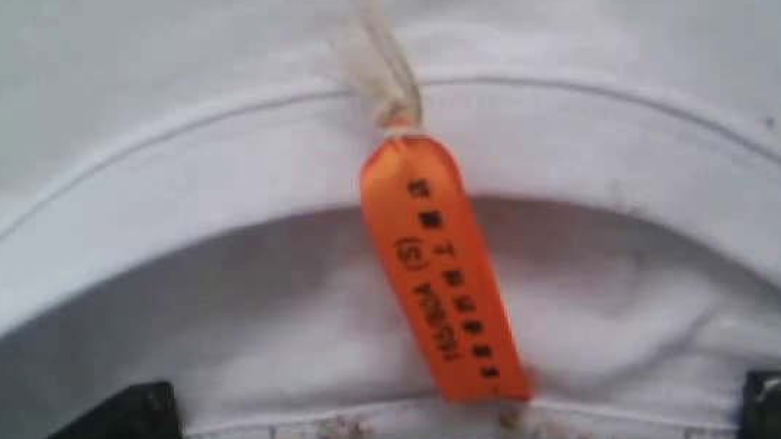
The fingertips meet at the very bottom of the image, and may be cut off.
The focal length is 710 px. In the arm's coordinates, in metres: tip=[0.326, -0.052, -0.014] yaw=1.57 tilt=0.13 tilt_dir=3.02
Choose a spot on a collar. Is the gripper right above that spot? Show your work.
Collar: at (570, 126)
Where the gripper would land: (460, 420)
Error right in the picture ≈ 0.017 m
Error up in the picture ≈ 0.050 m
Picture right, in the arm's axes = (cos(yaw), sin(yaw)) = (cos(1.57), sin(1.57)) = (0.001, 1.000)
Picture up, in the arm's axes = (-sin(yaw), cos(yaw)) = (-1.000, 0.001)
Move = error right × picture right + error up × picture up = 0.017 × (0.001, 1.000) + 0.050 × (-1.000, 0.001) = (-0.050, 0.017) m
Target = tip + move = (0.326, -0.052) + (-0.050, 0.017) = (0.276, -0.035) m
Length of the move = √((-0.050)² + 0.017²) = 0.053 m
Lined up (within 0.02 m)? 0.053 ≥ 0.02, so no
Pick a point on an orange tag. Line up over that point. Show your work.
Orange tag: at (441, 273)
Where the gripper would land: (460, 420)
Error right in the picture ≈ -0.003 m
Error up in the picture ≈ 0.030 m
Picture right, in the arm's axes = (cos(yaw), sin(yaw)) = (cos(1.57), sin(1.57)) = (0.001, 1.000)
Picture up, in the arm's axes = (-sin(yaw), cos(yaw)) = (-1.000, 0.001)
Move = error right × picture right + error up × picture up = -0.003 × (0.001, 1.000) + 0.030 × (-1.000, 0.001) = (-0.030, -0.003) m
Target = tip + move = (0.326, -0.052) + (-0.030, -0.003) = (0.296, -0.055) m
Length of the move = √((-0.030)² + (-0.003)²) = 0.030 m
Lined up before moving (within 0.02 m)? 0.030 ≥ 0.02, so no
